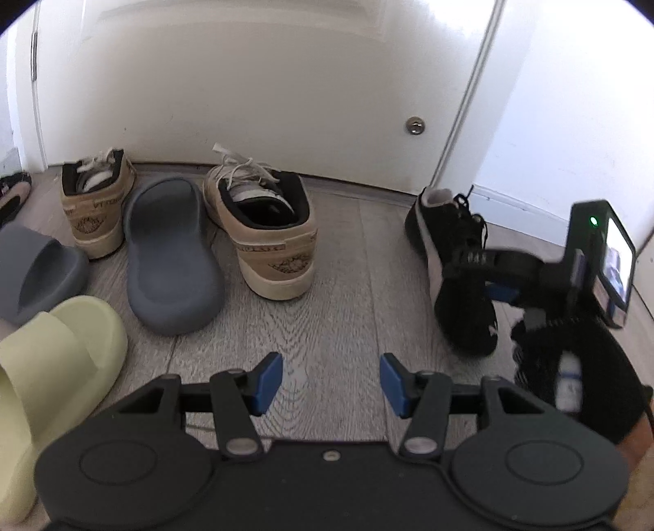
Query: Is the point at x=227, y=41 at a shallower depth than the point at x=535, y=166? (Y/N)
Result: Y
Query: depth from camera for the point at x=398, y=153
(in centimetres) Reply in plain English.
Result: Along the camera's viewing axis, the point at x=398, y=153 is 43.7 cm out.
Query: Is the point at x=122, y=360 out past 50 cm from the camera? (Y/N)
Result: N
